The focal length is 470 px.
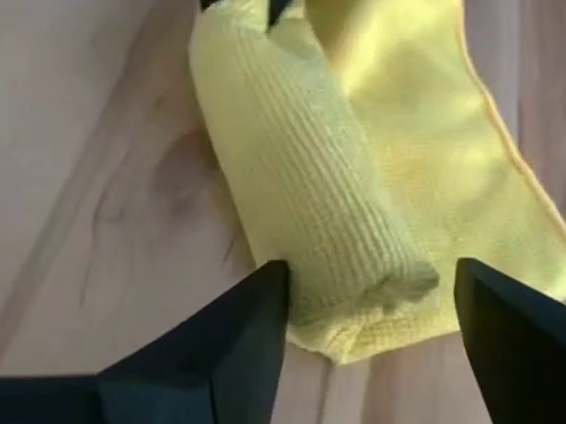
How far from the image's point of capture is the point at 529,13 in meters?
0.203

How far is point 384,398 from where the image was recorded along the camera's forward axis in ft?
0.406

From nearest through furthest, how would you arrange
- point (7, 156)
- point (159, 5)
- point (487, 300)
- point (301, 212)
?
point (487, 300)
point (301, 212)
point (7, 156)
point (159, 5)

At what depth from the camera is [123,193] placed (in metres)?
0.138

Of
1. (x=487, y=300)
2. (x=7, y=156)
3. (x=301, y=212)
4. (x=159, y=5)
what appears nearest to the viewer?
(x=487, y=300)

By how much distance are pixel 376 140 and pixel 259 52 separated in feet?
0.157

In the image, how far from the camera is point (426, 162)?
0.501 ft

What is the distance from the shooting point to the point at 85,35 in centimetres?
15.9

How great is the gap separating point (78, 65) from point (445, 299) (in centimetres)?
13.4

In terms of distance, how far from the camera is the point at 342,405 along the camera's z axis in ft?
0.400

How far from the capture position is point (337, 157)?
0.375ft

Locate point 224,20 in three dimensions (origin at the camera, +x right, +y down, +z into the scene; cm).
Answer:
(-1.7, -5.6, 13.7)

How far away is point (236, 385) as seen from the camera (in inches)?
2.71

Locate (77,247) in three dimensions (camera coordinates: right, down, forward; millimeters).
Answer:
(-54, 9, 130)

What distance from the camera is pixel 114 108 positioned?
0.149 m

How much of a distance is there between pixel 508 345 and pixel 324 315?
4.1 cm

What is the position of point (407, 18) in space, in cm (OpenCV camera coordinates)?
(4.5, -7.1, 16.4)

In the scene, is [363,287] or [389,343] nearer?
[363,287]

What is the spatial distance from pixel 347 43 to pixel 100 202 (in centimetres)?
9.2

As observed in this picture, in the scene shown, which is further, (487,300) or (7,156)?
(7,156)

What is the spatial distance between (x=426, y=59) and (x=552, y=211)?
7.0 cm

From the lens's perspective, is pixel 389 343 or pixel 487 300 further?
pixel 389 343

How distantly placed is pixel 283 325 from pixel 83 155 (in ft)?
0.273
